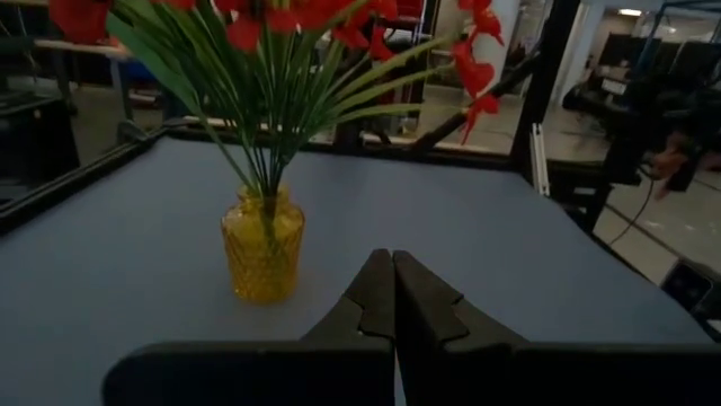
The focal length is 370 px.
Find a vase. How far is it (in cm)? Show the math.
Pixel: (264, 223)
Edges: (224, 245), (300, 245)
Size in the image = 300 - 224 = 76 px
Physical size ≈ 6.6 cm
Distance = focal length * physical size / size in the image = 370 * 6.6 / 76 = 32.1 cm
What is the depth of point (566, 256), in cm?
48.2
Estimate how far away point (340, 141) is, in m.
0.761
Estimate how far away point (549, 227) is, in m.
0.555
